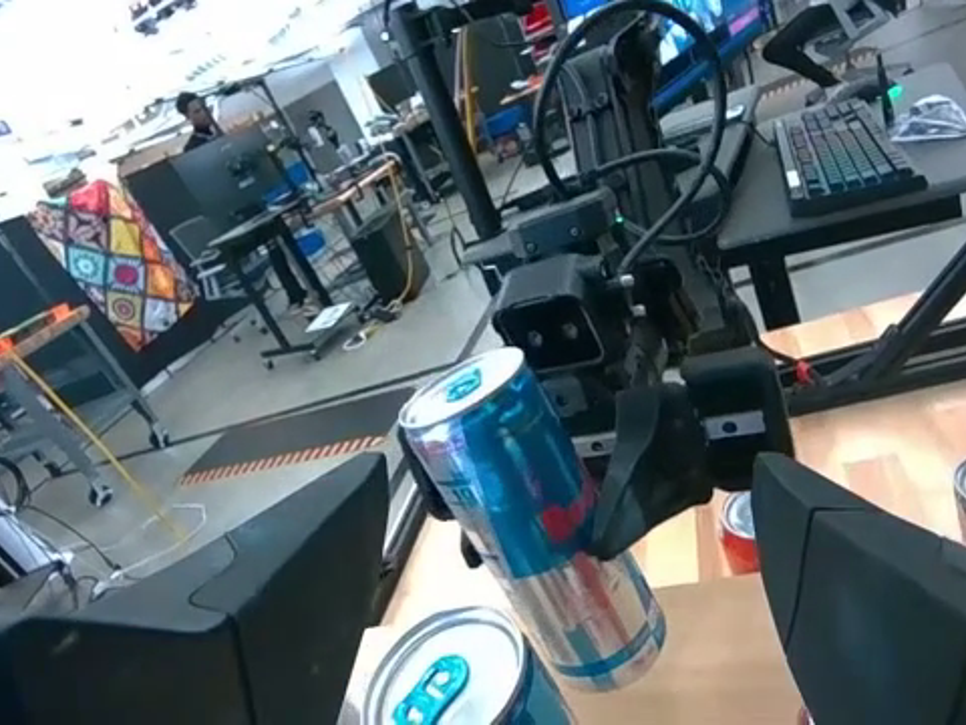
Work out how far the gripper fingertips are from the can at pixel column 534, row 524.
Around 0.119 meters to the can at pixel column 534, row 524.
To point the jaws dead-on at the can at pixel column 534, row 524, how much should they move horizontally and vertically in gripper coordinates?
It's 0.001 meters right and 0.071 meters down.
